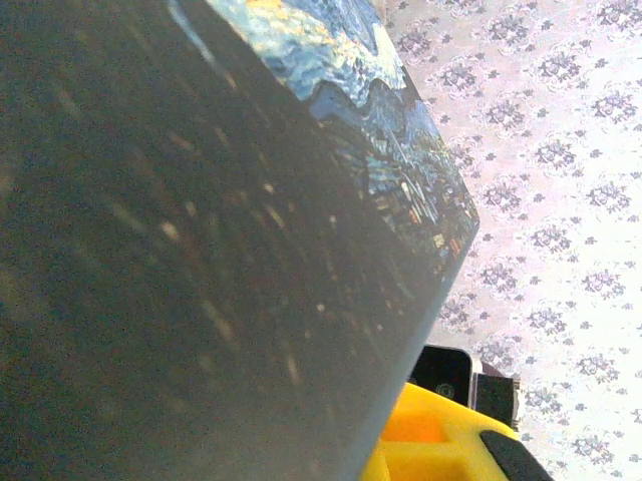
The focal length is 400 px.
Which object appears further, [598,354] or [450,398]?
[598,354]

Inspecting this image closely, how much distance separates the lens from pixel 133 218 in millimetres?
46

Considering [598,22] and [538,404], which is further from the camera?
[538,404]

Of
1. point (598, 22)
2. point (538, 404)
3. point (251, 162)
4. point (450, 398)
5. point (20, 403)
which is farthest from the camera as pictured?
point (538, 404)

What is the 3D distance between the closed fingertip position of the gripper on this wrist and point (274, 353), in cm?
4.6

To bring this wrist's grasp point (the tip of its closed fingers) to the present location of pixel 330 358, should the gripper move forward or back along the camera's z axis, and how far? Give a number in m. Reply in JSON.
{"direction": "back", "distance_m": 0.035}

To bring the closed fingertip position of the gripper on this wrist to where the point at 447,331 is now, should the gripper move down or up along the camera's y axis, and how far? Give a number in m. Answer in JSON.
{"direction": "down", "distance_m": 0.103}

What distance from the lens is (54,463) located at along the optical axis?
34 millimetres

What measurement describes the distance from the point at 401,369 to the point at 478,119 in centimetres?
57.5

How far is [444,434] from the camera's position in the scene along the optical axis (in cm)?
6.4

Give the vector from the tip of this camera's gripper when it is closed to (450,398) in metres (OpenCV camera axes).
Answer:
(0.058, 0.039, 0.092)

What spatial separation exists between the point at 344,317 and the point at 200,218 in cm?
2.7

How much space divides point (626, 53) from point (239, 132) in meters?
0.632

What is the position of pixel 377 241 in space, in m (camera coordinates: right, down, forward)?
(0.010, 0.000, 0.075)

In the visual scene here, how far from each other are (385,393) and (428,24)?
2.103 ft

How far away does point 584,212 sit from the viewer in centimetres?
52.6

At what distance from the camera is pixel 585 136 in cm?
52.0

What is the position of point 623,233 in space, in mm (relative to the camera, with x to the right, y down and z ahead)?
(391, -9, 511)

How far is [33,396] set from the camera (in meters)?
0.036

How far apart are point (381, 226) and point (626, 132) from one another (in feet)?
1.919

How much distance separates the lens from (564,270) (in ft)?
1.767

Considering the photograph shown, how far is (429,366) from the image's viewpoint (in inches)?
7.67

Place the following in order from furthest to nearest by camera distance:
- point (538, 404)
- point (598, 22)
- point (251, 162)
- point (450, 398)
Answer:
1. point (538, 404)
2. point (598, 22)
3. point (450, 398)
4. point (251, 162)

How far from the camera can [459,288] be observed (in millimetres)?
590

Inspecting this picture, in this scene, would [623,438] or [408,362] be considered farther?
[623,438]

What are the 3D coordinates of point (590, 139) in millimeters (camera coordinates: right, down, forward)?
(352, -135, 518)
